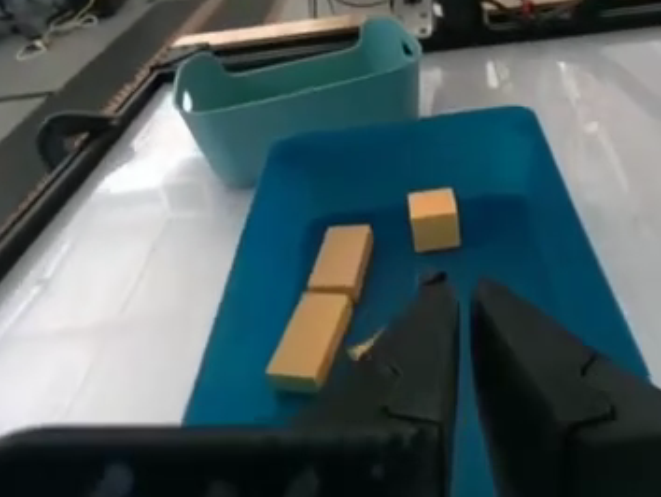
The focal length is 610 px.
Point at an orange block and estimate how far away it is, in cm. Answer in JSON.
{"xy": [342, 260], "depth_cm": 39.2}
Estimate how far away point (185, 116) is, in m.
0.469
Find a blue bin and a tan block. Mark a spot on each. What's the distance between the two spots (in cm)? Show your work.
Blue bin: at (351, 86), depth ≈ 48.1 cm
Tan block: at (301, 363), depth ≈ 32.8 cm
Offset across the image ≈ 17.7 cm
Depth offset = 48.1 − 32.8 = 15.3 cm
Straight-line distance = √(offset across the image² + depth offset²) = √(17.7² + 15.3²) = 23.4 cm
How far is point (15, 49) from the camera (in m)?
3.810
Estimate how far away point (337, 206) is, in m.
0.463
